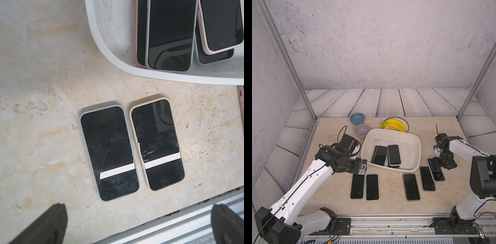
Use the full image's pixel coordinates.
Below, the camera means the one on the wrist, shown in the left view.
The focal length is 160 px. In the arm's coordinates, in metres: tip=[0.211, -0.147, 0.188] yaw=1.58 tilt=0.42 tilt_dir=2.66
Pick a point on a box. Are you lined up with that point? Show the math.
Box: at (96, 26)
Where the gripper would land: (112, 140)
Offset right in the picture ~ -0.020 m
Offset up in the picture ~ 0.135 m
Picture right, in the arm's axes = (cos(yaw), sin(yaw)) = (cos(1.58), sin(1.58)) = (-0.009, 1.000)
Picture up, in the arm's axes = (-sin(yaw), cos(yaw)) = (-1.000, -0.009)
Move = offset right * picture right + offset up * picture up = -0.020 * (-0.009, 1.000) + 0.135 * (-1.000, -0.009) = (-0.135, -0.021) m
New position = tip + move = (0.211, -0.147) + (-0.135, -0.021) = (0.076, -0.168) m
Distance to move = sqrt((-0.135)**2 + (-0.021)**2) = 0.137 m
Lined up (within 0.02 m)? 0.137 >= 0.02, so no
